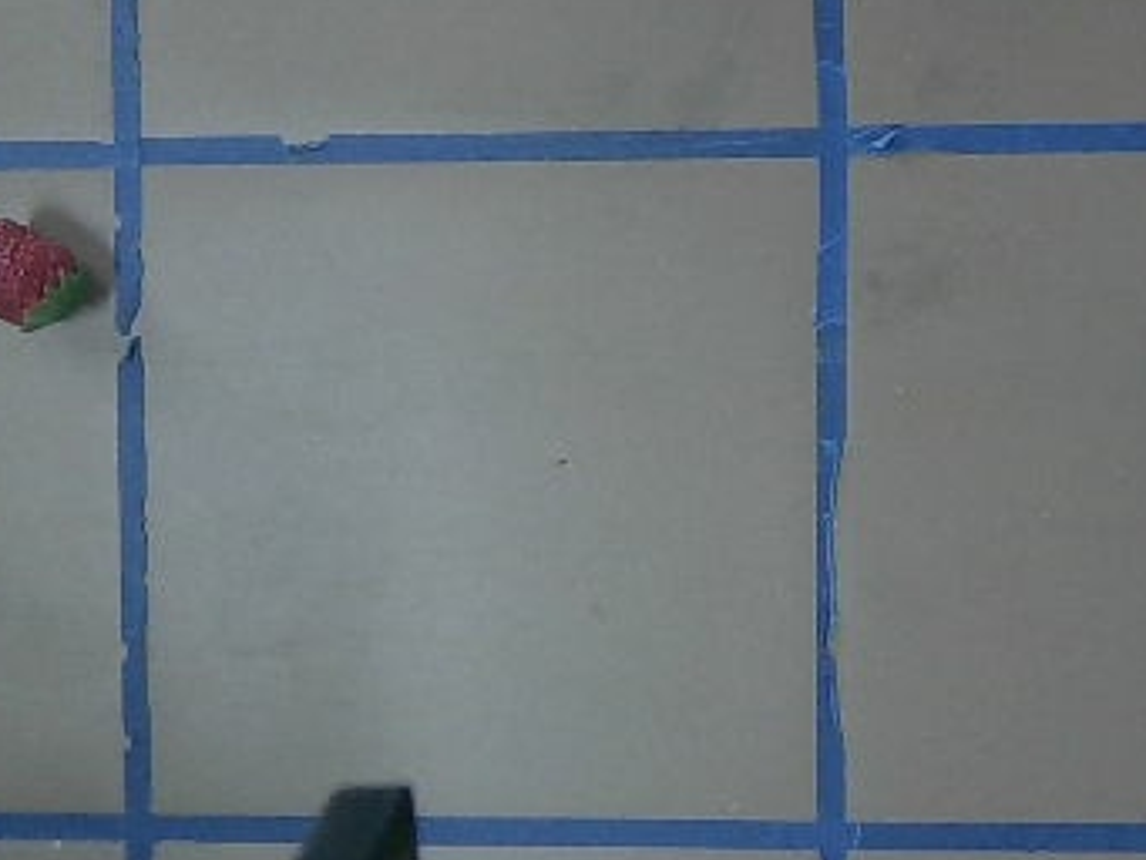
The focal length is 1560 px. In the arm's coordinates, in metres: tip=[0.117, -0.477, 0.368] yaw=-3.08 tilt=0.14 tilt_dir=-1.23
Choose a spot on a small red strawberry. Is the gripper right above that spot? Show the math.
Small red strawberry: at (31, 283)
Going straight down, the gripper lands at: (858, 454)
Offset right in the image ≈ -0.272 m
Offset up in the image ≈ 0.064 m
Image right, in the arm's axes = (cos(yaw), sin(yaw)) = (cos(-3.08), sin(-3.08)) = (-0.998, -0.062)
Image up, in the arm's axes = (-sin(yaw), cos(yaw)) = (0.062, -0.998)
Move = offset right × image right + offset up × image up = -0.272 × (-0.998, -0.062) + 0.064 × (0.062, -0.998) = (0.275, -0.047) m
New position = tip + move = (0.117, -0.477) + (0.275, -0.047) = (0.392, -0.524) m
Length of the move = √(0.275² + (-0.047)²) = 0.279 m
Lined up (within 0.02 m)? 0.279 ≥ 0.02, so no
